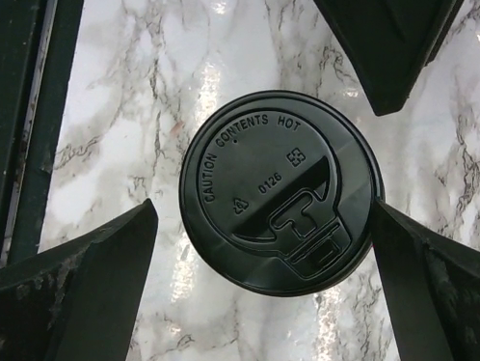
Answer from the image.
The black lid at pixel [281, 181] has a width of 75 mm.
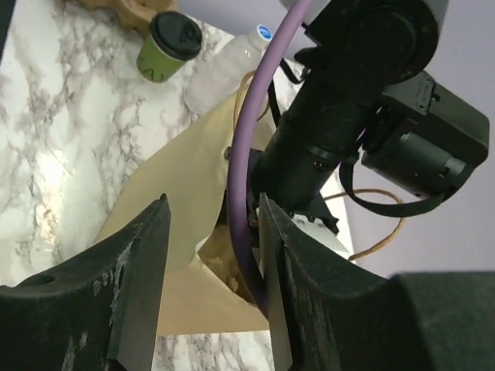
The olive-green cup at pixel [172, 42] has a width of 81 mm.
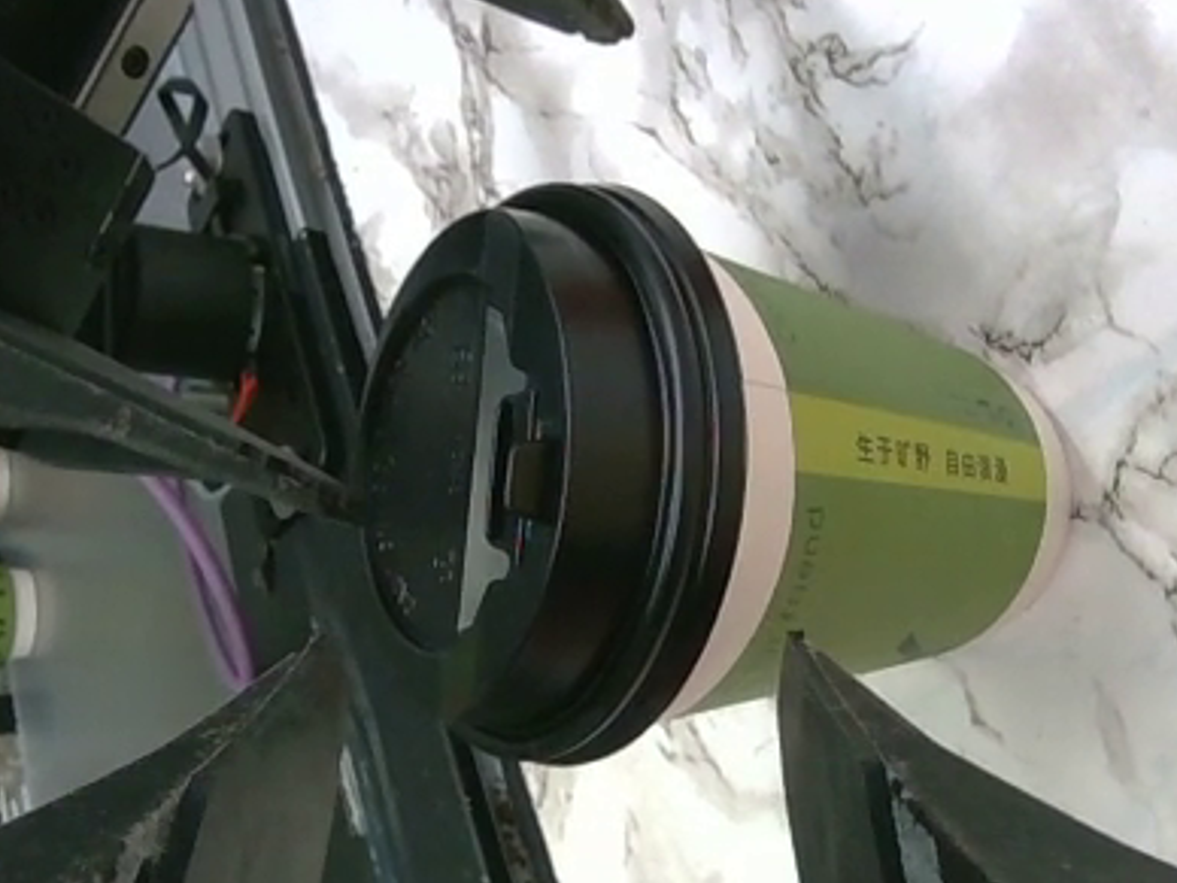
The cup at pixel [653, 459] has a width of 76 mm.
